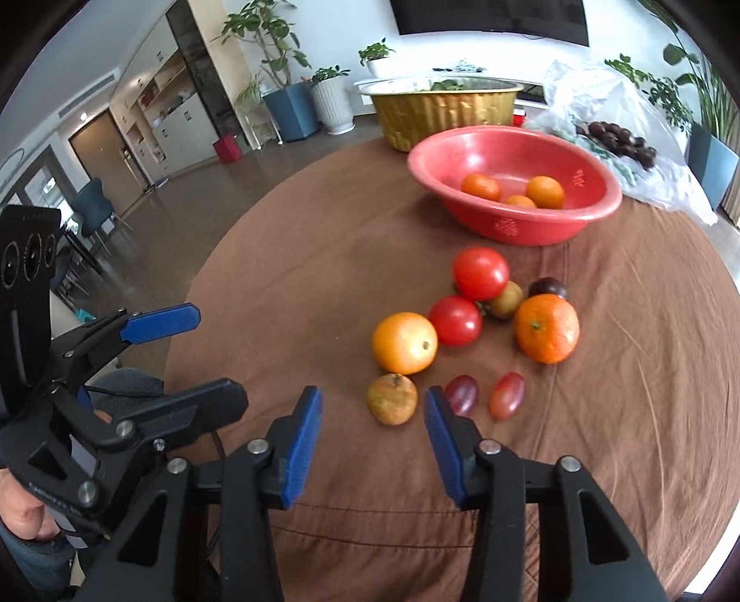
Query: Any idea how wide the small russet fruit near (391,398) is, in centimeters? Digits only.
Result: 2.7
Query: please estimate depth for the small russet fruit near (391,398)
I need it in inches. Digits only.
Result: 5.4
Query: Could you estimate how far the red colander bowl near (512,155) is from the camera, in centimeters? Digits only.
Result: 25.1
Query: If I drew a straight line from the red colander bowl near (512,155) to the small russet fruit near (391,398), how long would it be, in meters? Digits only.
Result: 0.293
